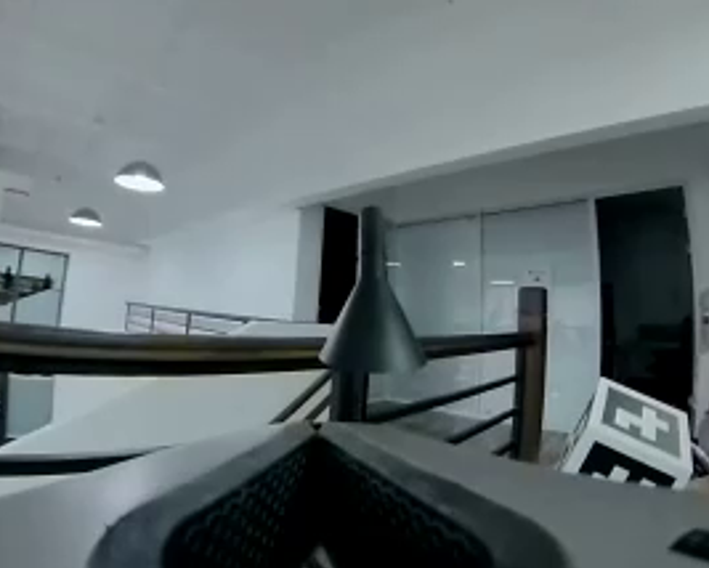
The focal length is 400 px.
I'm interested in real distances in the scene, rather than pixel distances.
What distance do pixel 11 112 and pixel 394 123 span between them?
16.646 feet

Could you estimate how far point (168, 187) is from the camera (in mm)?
5806

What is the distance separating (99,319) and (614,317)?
7783 millimetres

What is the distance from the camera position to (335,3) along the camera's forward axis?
291.5 cm

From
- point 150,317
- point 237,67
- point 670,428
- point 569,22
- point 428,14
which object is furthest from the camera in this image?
point 150,317

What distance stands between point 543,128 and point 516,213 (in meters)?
2.27

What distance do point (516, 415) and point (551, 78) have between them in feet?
6.83

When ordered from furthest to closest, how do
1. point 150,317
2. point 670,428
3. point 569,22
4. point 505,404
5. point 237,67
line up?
point 150,317, point 505,404, point 237,67, point 569,22, point 670,428

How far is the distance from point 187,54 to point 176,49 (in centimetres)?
12.6

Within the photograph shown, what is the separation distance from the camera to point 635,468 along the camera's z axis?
200 millimetres

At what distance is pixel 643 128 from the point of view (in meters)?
2.02

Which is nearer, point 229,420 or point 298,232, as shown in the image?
point 229,420

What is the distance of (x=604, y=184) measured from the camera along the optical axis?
3.65 m

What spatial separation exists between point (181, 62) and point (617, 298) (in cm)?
512.5

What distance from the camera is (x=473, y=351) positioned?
1626 millimetres

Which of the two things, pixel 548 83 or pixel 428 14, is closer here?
pixel 548 83

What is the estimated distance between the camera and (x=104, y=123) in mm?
4548

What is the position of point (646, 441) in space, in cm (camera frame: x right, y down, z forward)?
(16.8, 9.4, 20.3)

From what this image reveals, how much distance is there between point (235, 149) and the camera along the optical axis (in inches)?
181.52

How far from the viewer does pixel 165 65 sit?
3588 mm

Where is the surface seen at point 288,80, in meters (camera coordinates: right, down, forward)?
(-0.713, -2.224, 3.994)

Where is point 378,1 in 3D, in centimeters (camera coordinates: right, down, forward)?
(23.9, -237.5, 288.9)

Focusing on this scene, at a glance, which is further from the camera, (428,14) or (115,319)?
(115,319)
